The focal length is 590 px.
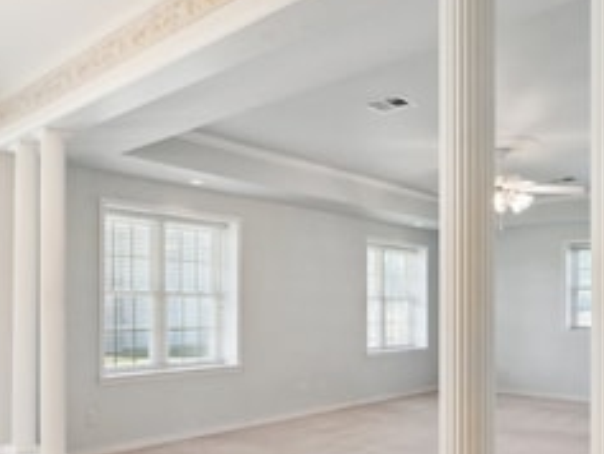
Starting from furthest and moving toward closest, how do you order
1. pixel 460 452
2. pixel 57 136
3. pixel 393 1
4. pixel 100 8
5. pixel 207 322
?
pixel 207 322
pixel 57 136
pixel 100 8
pixel 393 1
pixel 460 452

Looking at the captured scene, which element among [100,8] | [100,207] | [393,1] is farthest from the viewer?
[100,207]

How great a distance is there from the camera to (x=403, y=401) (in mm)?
8726

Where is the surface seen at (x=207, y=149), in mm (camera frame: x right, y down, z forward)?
(-970, -710, 5772)

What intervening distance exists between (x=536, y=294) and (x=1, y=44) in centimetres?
863

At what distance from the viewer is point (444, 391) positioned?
1.94 metres

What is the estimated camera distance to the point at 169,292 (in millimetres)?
6157

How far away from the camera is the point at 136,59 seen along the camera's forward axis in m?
3.21

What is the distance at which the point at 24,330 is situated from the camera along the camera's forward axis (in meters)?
3.93

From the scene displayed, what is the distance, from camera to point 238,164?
6.08 metres

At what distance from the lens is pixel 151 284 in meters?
6.01

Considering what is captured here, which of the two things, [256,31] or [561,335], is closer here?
[256,31]

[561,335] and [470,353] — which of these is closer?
[470,353]

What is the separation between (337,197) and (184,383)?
288 centimetres

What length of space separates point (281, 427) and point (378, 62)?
450 centimetres

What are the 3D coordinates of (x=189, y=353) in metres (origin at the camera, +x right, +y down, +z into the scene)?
(-1.29, 1.43, 6.30)

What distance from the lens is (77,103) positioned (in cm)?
358

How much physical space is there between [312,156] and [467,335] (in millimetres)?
4862

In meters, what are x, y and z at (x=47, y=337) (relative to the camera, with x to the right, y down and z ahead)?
(-1.77, 0.77, 3.77)

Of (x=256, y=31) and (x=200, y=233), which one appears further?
(x=200, y=233)

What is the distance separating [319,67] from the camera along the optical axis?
3642 mm

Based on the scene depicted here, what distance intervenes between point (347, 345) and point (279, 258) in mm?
1814

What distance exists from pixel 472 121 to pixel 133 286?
4567 millimetres
